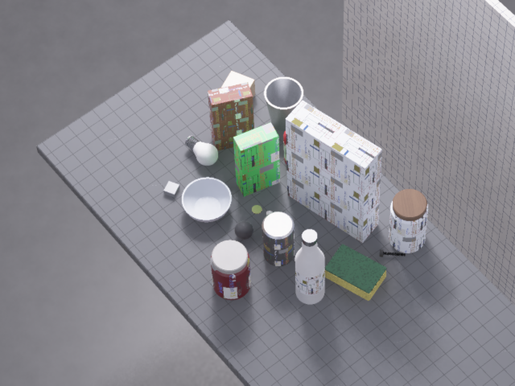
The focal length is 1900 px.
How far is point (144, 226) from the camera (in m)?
4.043
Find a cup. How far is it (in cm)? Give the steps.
Position in the image: (282, 100)
Edges: (270, 118), (291, 78)
Apparent span = sqrt((291 - 270)**2 + (118 - 78)**2) = 45 px
Real span ~ 9.8 cm
Depth = focal length * real span / apparent span = 1900 * 9.8 / 45 = 413.8 cm
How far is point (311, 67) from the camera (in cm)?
534.4
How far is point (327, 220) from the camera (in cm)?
403.7
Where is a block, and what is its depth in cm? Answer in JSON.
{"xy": [171, 189], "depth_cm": 407.3}
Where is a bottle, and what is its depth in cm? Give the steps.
Position in the image: (310, 269)
Edges: (295, 266), (324, 266)
Apparent span = 324 - 295 = 29 px
Real span ~ 5.8 cm
Depth = focal length * real span / apparent span = 1900 * 5.8 / 29 = 380.0 cm
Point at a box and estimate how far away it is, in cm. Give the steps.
Position in the image: (333, 170)
Edges: (286, 142), (379, 200)
Apparent span = sqrt((379 - 286)**2 + (200 - 142)**2) = 110 px
Real span ~ 22.9 cm
Depth = focal length * real span / apparent span = 1900 * 22.9 / 110 = 395.5 cm
